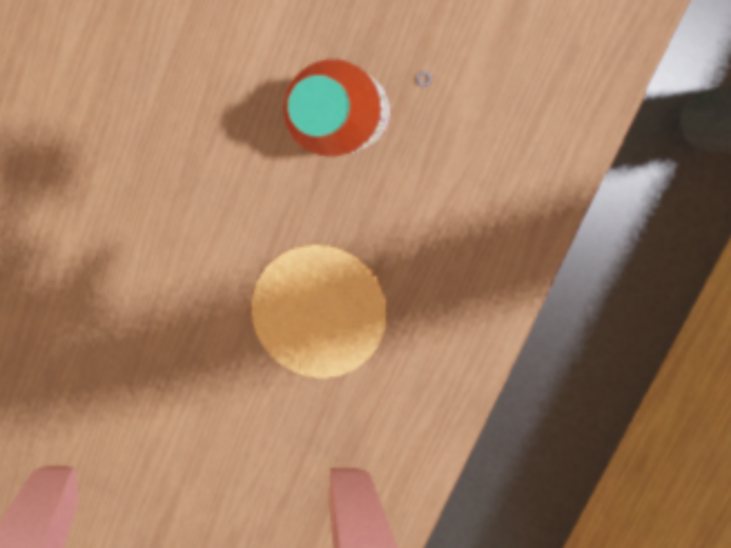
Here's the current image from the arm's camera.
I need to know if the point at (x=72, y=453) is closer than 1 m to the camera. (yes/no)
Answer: Yes
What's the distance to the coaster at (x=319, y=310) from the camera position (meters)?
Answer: About 0.565 m
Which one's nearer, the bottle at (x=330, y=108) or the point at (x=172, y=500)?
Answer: The bottle at (x=330, y=108)
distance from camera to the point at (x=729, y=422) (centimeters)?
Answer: About 94.3 cm
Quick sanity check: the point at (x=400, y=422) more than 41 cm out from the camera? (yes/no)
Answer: Yes
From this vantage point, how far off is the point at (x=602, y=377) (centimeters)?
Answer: About 119.4 cm
